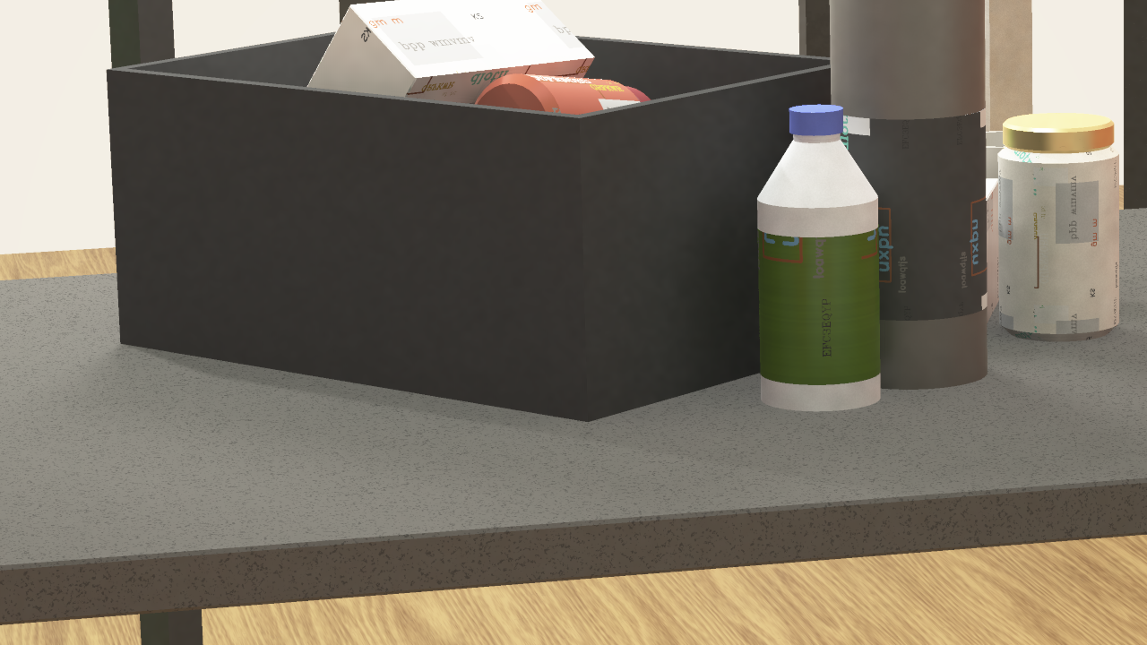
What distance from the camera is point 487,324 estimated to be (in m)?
2.25

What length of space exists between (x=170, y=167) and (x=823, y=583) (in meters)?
2.35

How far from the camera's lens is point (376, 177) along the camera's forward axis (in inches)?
90.06

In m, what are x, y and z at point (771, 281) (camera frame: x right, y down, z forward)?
(0.110, -0.023, 2.221)

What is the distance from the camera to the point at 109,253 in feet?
22.54

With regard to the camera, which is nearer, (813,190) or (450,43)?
(813,190)

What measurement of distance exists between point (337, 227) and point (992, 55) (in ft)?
9.49

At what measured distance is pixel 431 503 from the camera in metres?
2.04

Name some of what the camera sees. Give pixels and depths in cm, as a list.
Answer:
- jar [1058, 227]: 236.6 cm

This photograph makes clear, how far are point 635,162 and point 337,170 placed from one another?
19.3 cm

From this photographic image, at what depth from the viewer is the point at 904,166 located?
224.4 cm

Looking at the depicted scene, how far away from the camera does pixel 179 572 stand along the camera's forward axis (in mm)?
1959

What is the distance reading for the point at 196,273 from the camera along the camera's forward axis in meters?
2.40

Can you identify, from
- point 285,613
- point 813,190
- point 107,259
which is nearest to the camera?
point 813,190

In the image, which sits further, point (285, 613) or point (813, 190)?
point (285, 613)

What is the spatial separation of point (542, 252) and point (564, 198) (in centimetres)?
3.6

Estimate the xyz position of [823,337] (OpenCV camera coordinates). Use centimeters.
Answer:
(13.9, 0.8, 221.3)

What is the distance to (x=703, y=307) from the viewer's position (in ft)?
7.47
